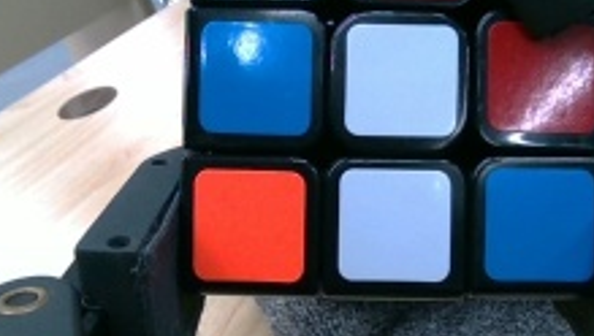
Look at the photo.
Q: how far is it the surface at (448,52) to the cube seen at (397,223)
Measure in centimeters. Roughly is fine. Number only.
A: 3
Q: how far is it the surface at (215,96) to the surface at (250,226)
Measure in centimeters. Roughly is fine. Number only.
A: 2
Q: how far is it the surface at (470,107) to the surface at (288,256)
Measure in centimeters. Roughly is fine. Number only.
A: 4
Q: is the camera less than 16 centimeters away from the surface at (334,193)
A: yep
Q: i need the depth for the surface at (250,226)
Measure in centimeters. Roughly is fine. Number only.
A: 9
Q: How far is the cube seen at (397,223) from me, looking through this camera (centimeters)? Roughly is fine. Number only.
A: 9
